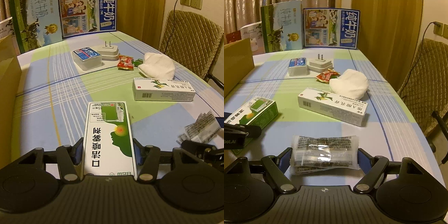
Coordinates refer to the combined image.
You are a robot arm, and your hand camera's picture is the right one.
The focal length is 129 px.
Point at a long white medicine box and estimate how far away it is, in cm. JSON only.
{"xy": [333, 107], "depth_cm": 21.7}
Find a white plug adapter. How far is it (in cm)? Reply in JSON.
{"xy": [320, 64], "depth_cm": 35.7}
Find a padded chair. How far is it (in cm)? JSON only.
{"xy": [432, 82], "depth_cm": 50.5}
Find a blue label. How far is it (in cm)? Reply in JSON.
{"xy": [298, 63], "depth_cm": 35.3}
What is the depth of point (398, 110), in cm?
25.4
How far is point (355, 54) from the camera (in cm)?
53.0
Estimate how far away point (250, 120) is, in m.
0.179
